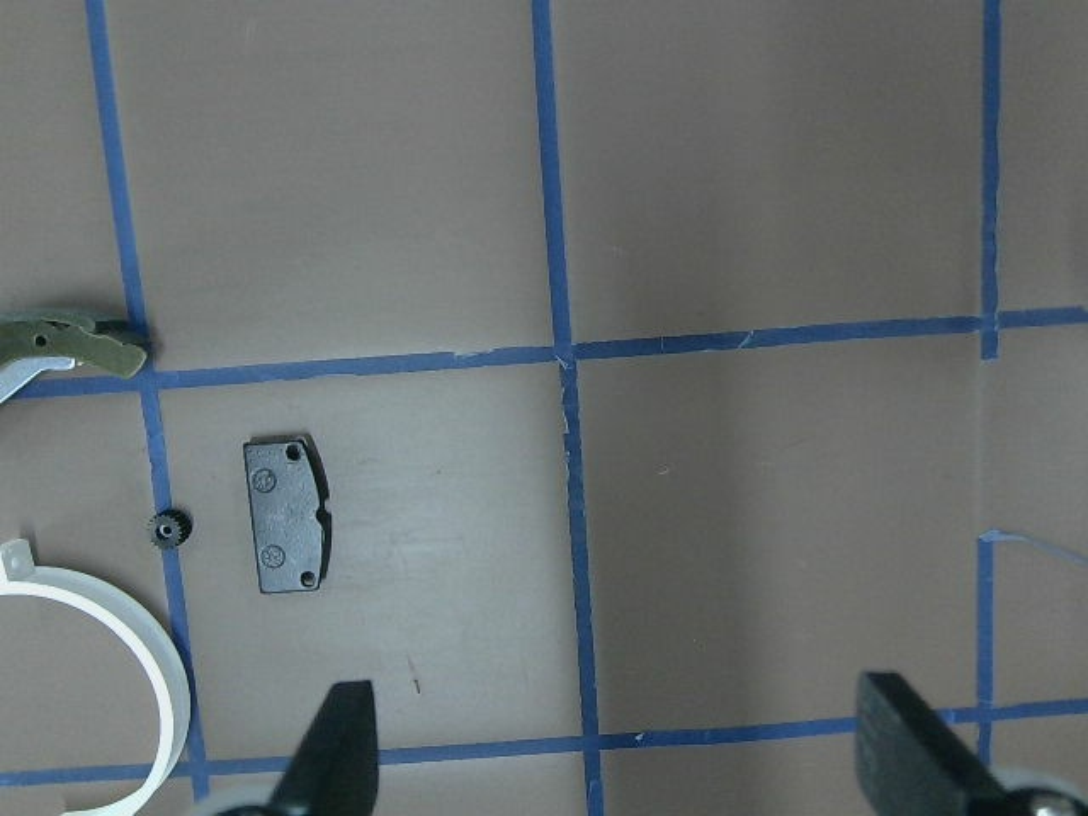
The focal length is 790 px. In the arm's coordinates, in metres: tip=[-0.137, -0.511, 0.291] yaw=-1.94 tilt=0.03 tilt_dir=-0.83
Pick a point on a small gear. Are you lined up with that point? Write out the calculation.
Small gear: at (165, 529)
Where the gripper would land: (568, 463)
Gap right in the image ≈ -0.234 m
Gap up in the image ≈ -0.033 m
Image right, in the arm's axes = (cos(yaw), sin(yaw)) = (cos(-1.94), sin(-1.94)) = (-0.361, -0.933)
Image up, in the arm's axes = (-sin(yaw), cos(yaw)) = (0.933, -0.361)
Move = gap right × image right + gap up × image up = -0.234 × (-0.361, -0.933) + (-0.033) × (0.933, -0.361) = (0.054, 0.230) m
New position = tip + move = (-0.137, -0.511) + (0.054, 0.230) = (-0.083, -0.281) m
Length of the move = √(0.054² + 0.230²) = 0.236 m
Lined up (within 0.02 m)? 0.236 ≥ 0.02, so no
